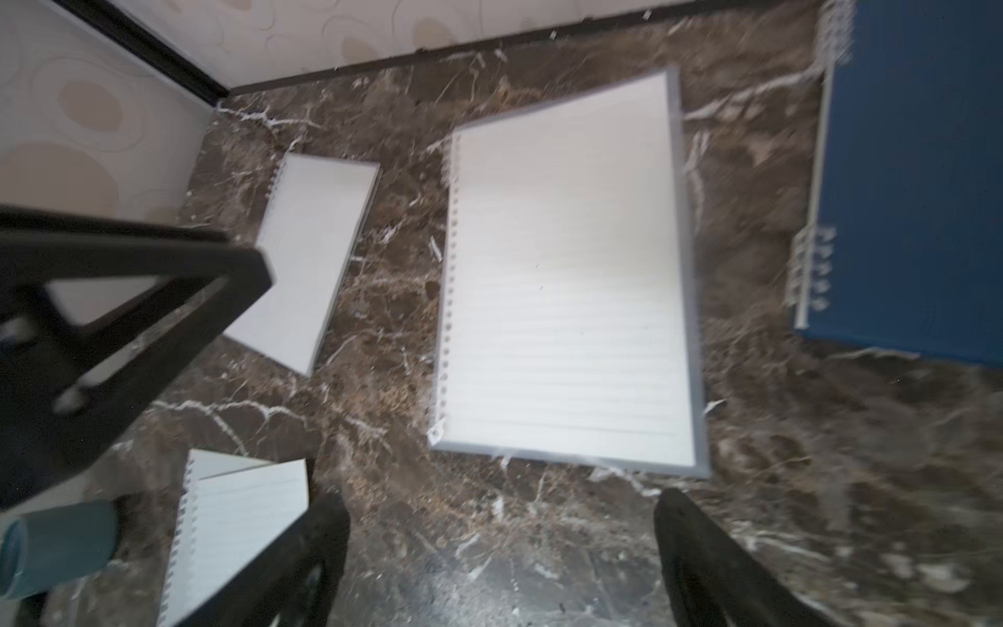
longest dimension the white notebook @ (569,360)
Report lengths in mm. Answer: I make the white notebook @ (569,360) about 264mm.
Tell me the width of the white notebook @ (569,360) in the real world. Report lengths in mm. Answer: The white notebook @ (569,360): about 186mm.
